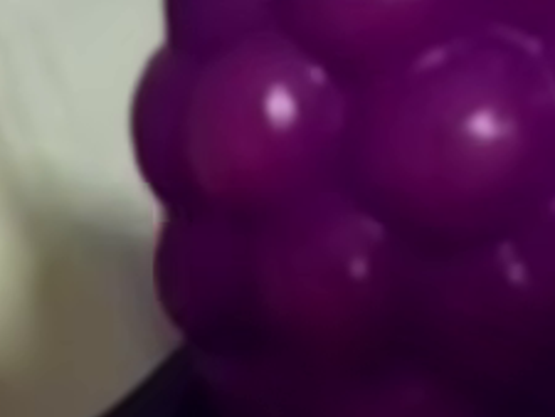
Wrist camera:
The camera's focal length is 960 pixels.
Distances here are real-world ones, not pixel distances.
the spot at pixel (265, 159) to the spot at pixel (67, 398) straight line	11.9 inches
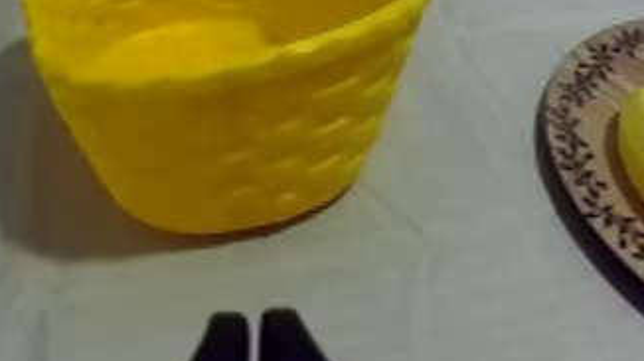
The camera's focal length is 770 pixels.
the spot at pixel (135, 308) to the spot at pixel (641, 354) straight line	9.6 inches
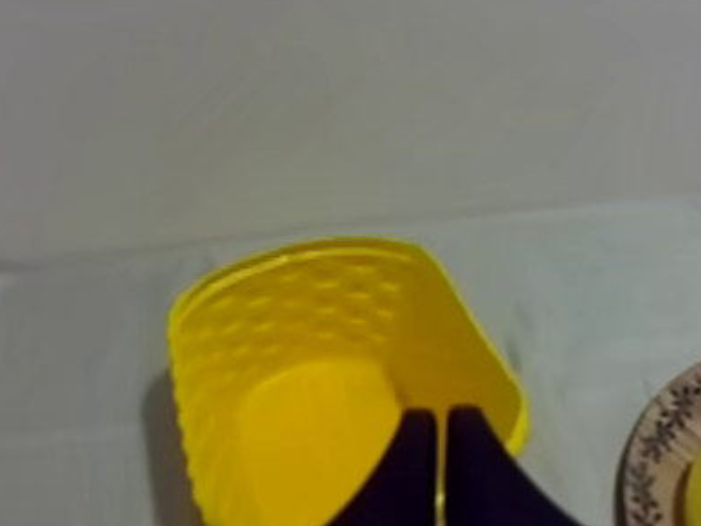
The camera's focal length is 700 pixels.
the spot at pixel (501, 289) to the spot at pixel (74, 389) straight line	15.3 inches
